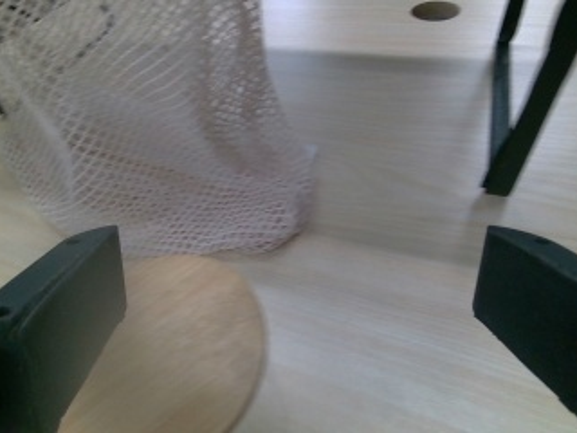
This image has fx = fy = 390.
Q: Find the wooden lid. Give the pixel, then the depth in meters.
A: (181, 343), 0.208 meters
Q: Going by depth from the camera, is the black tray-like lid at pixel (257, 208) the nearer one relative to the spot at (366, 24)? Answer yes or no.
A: No black tray-like lid in view, so I can't say.
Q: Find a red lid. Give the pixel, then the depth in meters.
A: I can't find the red lid in this picture.
